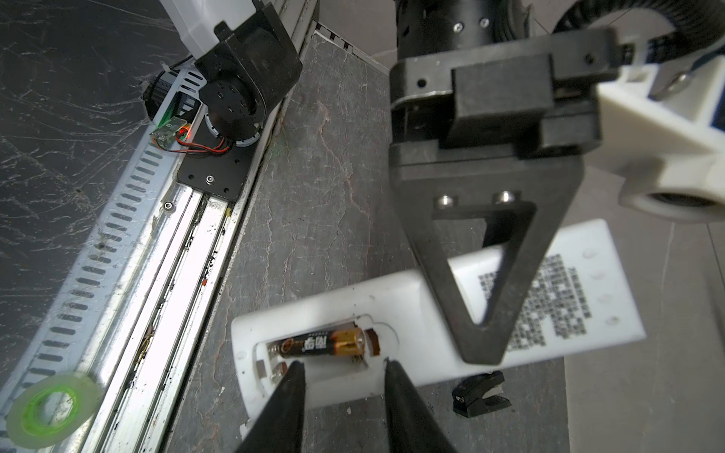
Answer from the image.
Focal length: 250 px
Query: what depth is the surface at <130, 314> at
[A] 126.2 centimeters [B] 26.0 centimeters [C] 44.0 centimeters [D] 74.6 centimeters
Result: [B]
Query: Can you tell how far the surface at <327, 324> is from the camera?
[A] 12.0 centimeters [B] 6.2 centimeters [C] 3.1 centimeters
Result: [A]
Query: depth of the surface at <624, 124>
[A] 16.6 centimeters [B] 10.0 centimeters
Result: [B]
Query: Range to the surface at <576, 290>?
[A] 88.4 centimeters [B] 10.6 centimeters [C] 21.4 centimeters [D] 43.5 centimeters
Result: [B]
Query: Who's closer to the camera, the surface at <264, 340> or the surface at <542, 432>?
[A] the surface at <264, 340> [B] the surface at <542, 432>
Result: [A]
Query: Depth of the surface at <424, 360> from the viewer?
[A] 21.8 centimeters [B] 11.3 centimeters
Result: [B]
